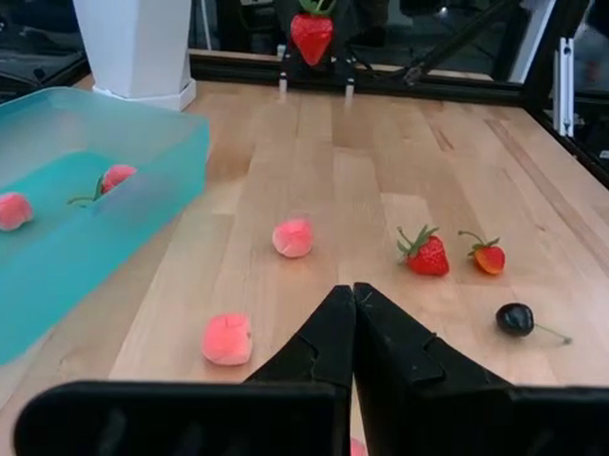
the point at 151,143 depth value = 42.5 centimetres
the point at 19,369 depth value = 24.7 centimetres
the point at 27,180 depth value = 40.8 centimetres
